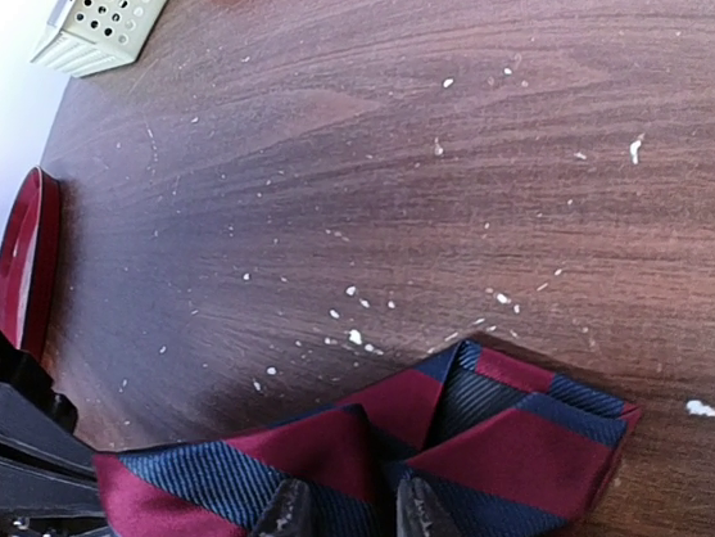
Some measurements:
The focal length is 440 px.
**So how far is point (467, 174) from point (498, 502)? [centimetres] Round it. Don't use digits.**
nine centimetres

**How far off is point (520, 12) from point (705, 270)? [centimetres] Round it. Don't use digits.**
ten centimetres

**Out of point (515, 139) and point (498, 502), which is closer in?**
point (498, 502)

**Depth estimate for point (705, 270), please. [centimetres] Round it. Don't use digits.**
eight centimetres

**Between point (520, 12) and point (584, 296), what's closest to the camera?**
point (584, 296)

**Find the depth of point (467, 174). [centimetres] Round it. Don't use digits.**
thirteen centimetres

**At what distance from the camera does point (525, 437) appear? [centimetres] Round it. Don't use digits.**
nine centimetres

